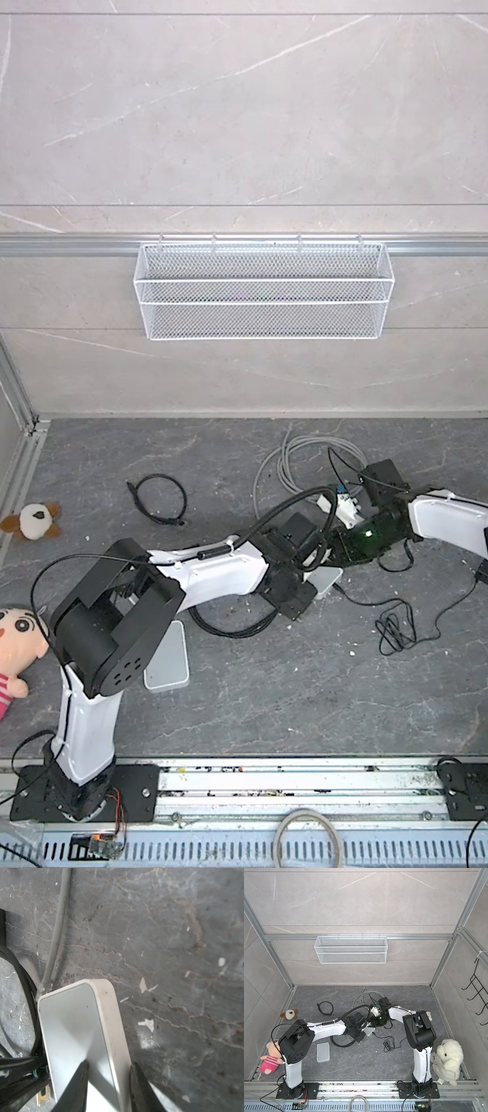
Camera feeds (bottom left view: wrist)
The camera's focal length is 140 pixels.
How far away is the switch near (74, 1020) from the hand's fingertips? 39 mm from the fingertips.
